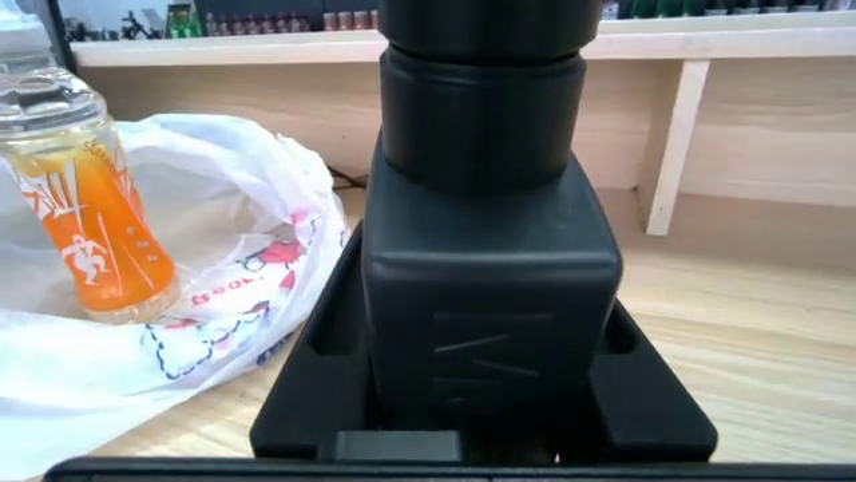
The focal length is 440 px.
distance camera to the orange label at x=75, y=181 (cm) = 28.8
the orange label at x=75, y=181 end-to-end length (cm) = 12.4
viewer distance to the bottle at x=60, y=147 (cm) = 27.4
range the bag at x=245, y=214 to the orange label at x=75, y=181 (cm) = 18.2
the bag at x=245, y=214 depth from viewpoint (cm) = 46.4
